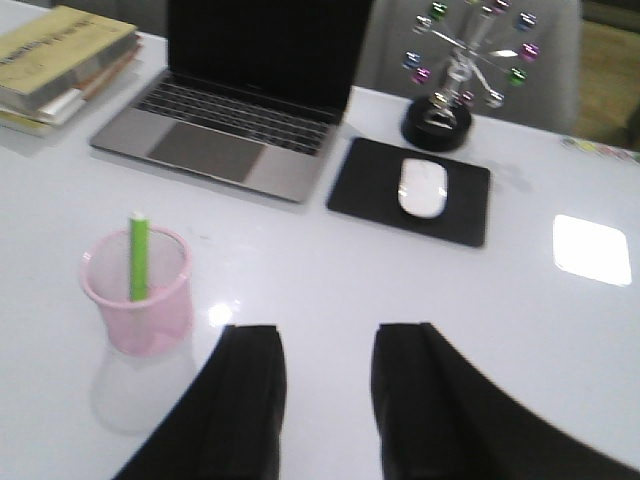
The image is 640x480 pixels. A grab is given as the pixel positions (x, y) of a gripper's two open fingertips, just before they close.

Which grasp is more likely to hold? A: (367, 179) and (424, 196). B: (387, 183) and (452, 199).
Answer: B

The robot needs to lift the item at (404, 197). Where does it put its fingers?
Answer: [[390, 186], [448, 200]]

